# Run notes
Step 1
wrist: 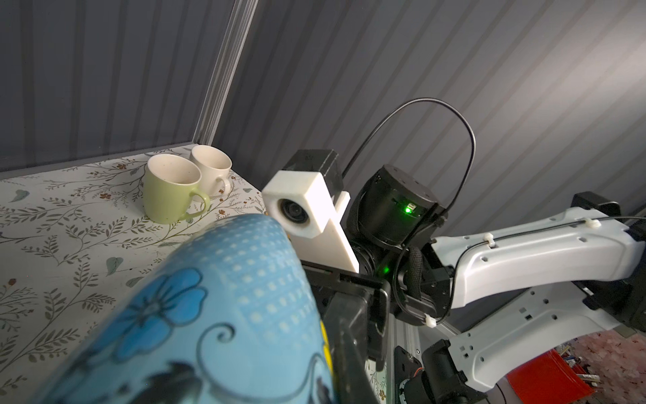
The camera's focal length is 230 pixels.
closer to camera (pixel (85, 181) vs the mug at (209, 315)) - the mug at (209, 315)
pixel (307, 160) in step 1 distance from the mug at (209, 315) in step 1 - 10 cm
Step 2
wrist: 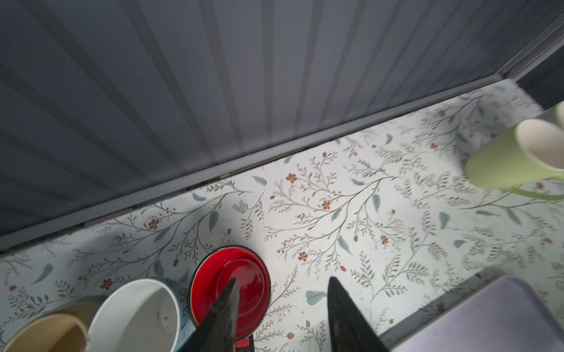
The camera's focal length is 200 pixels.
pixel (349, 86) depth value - 34 cm
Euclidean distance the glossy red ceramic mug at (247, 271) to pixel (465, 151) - 47 cm
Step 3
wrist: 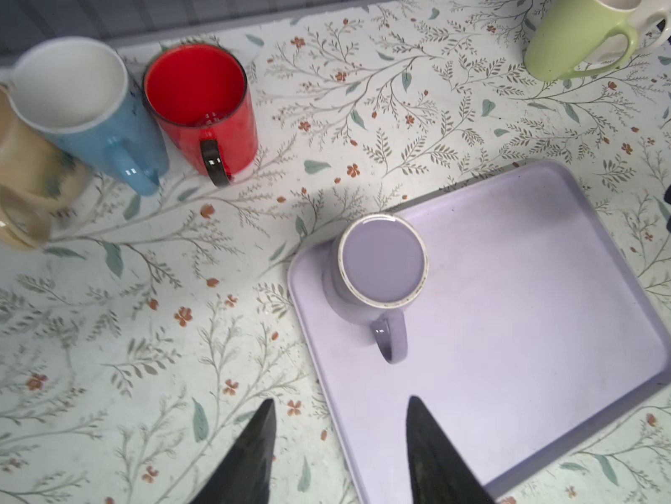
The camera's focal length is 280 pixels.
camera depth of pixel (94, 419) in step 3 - 25 cm
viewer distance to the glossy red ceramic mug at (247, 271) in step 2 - 27 cm
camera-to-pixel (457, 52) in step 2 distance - 38 cm
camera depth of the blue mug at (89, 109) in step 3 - 28 cm
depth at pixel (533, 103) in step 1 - 48 cm
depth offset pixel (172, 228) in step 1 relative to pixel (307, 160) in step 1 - 30 cm
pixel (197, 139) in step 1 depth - 71 cm
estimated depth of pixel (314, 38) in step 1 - 55 cm
